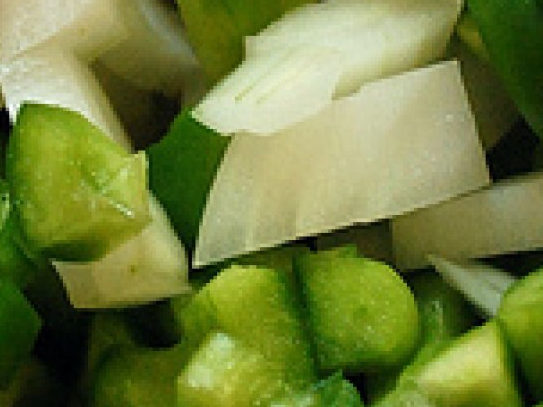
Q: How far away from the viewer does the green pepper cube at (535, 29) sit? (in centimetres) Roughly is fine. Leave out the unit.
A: 18
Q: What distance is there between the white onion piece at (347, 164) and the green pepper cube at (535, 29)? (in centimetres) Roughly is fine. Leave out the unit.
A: 2
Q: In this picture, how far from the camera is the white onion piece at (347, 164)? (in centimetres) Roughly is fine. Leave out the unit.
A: 19
